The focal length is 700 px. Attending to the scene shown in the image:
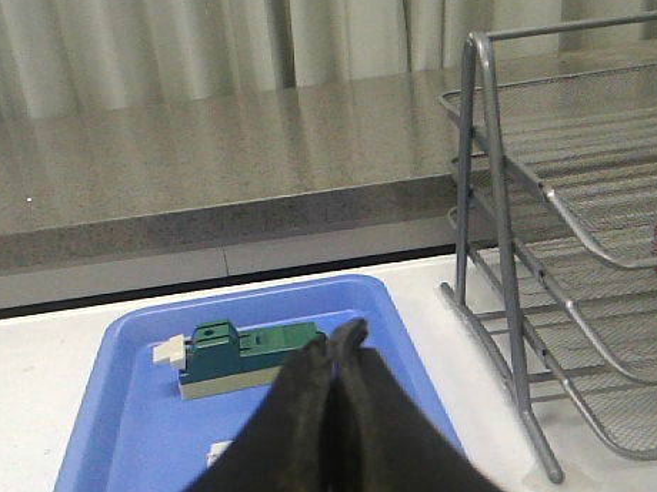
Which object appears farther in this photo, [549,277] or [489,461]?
[489,461]

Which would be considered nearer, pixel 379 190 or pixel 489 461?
pixel 489 461

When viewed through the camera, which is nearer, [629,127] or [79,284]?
[629,127]

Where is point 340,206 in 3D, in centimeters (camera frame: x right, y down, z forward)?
(1.3, -4.3, 74.9)

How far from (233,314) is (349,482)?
0.588 m

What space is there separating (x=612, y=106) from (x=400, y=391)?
2.108ft

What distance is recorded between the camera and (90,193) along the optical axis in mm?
825

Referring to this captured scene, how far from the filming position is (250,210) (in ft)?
2.432

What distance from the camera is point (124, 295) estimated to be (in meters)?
0.775

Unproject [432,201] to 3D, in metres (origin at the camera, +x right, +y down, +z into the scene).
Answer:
(0.112, -0.048, 0.757)

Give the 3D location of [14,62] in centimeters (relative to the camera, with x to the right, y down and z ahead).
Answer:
(-54.2, -31.9, 121.7)

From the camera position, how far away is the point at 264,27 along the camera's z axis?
1.230 meters

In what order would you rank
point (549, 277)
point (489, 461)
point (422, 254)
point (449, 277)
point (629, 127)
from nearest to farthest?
point (549, 277)
point (489, 461)
point (629, 127)
point (449, 277)
point (422, 254)

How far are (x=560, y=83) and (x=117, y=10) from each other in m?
0.832

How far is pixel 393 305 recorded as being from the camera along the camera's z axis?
0.628 metres

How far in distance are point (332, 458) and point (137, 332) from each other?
58.3 cm

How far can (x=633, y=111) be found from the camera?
0.649 m

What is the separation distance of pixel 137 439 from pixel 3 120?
95.4 cm

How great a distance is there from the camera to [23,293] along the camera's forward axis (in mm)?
761

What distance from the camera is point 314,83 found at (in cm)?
129.5

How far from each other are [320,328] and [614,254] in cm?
32.8

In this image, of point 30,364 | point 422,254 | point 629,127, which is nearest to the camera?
point 629,127

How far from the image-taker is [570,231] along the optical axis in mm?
390
